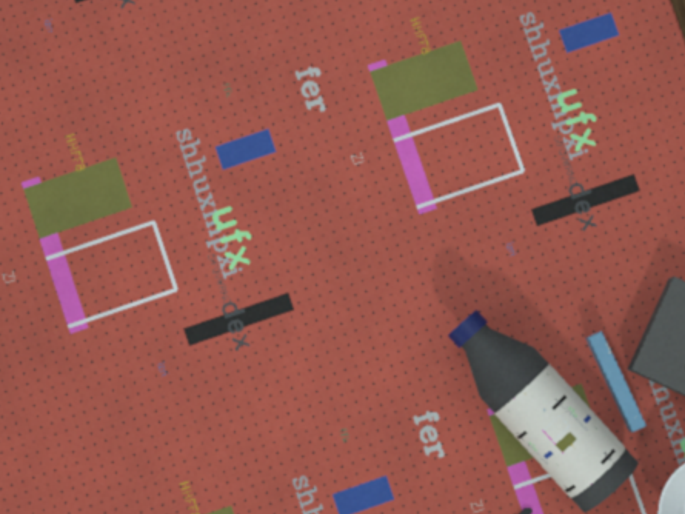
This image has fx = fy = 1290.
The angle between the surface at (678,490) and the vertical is 37°.
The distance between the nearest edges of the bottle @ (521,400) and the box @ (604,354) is 1.4 centimetres.
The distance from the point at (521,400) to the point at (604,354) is 8.3 centimetres.
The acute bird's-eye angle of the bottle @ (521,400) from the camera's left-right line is 48°.
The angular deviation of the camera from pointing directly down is 7°.
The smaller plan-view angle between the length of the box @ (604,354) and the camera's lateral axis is 66°.
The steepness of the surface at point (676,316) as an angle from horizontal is 0°.
